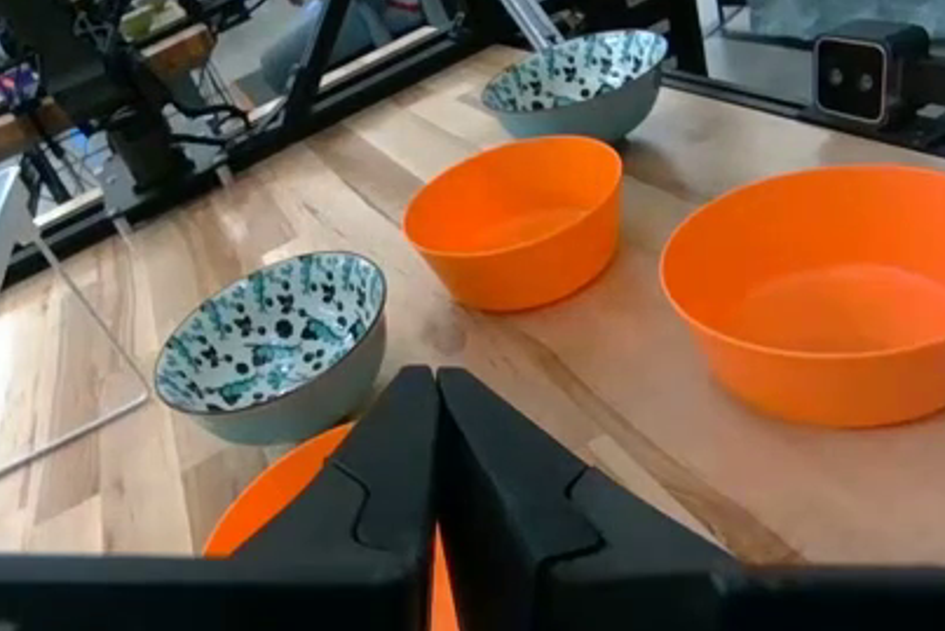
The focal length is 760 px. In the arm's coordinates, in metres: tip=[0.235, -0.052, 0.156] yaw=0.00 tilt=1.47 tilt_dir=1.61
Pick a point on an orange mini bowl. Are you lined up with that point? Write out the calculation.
Orange mini bowl: pixel (852, 270)
Going straight down, the gripper lands: below the picture
Gap right in the picture: about 0.152 m
Gap up in the picture: about 0.205 m
Picture right, in the arm's axes = (cos(yaw), sin(yaw)) = (cos(0.00), sin(0.00)) = (1.000, 0.000)
Picture up, in the arm's axes = (-sin(yaw), cos(yaw)) = (0.000, 1.000)
Move = gap right * picture right + gap up * picture up = 0.152 * (1.000, 0.000) + 0.205 * (0.000, 1.000) = (0.152, 0.205) m
New position = tip + move = (0.235, -0.052) + (0.152, 0.205) = (0.387, 0.153) m
Distance to move = sqrt(0.152^2 + 0.205^2) = 0.255 m
Lined up (within 0.02 m)? 0.255 >= 0.02, so no
